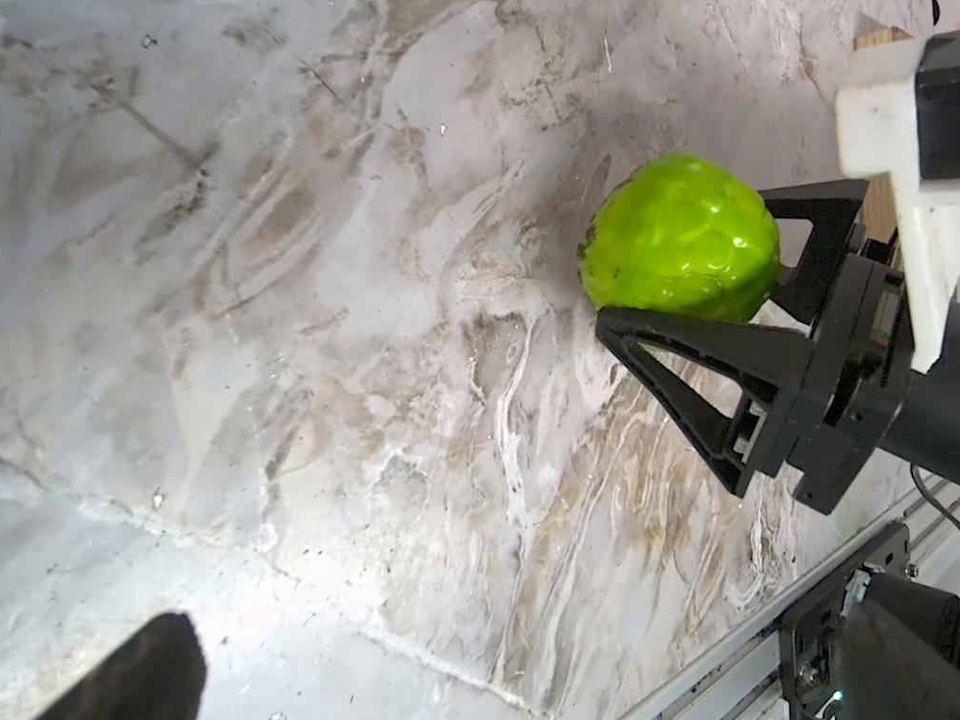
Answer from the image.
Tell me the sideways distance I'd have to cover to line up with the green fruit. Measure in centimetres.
right 5.6
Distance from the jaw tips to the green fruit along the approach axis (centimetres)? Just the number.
14.5
